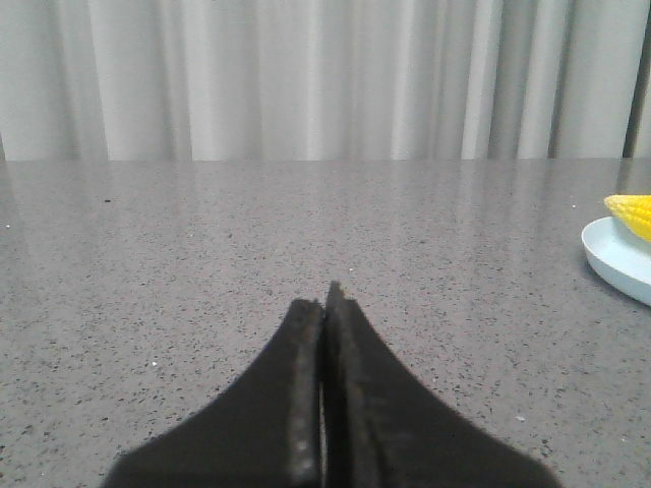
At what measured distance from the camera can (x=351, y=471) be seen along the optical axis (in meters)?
0.074

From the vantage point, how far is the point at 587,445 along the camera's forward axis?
0.221 meters

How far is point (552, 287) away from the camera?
0.364 metres

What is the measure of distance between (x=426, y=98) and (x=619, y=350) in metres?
0.525

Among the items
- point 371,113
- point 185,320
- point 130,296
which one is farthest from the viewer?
point 371,113

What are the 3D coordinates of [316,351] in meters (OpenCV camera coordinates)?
(-0.002, 0.025, 0.097)

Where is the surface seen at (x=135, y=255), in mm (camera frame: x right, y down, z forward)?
(-161, 29, 422)

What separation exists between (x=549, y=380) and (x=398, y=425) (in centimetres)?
23.1

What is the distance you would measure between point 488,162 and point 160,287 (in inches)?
21.44

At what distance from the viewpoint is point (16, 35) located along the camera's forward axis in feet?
2.305

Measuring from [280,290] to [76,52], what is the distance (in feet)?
1.865

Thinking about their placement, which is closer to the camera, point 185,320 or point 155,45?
point 185,320

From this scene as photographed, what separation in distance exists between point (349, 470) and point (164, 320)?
0.271m

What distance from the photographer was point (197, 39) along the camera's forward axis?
699 millimetres

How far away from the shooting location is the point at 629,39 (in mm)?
718

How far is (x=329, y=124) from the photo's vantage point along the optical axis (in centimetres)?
75.1

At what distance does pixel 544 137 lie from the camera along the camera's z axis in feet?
2.527

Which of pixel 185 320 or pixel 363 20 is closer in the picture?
pixel 185 320

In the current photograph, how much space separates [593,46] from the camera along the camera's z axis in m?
0.734

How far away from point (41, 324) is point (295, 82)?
1.674 ft

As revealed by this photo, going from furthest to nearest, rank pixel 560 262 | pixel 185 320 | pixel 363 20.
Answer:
pixel 363 20, pixel 560 262, pixel 185 320

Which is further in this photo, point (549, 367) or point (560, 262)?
point (560, 262)

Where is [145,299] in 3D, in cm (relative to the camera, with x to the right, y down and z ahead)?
(-12.6, 5.4, 34.9)
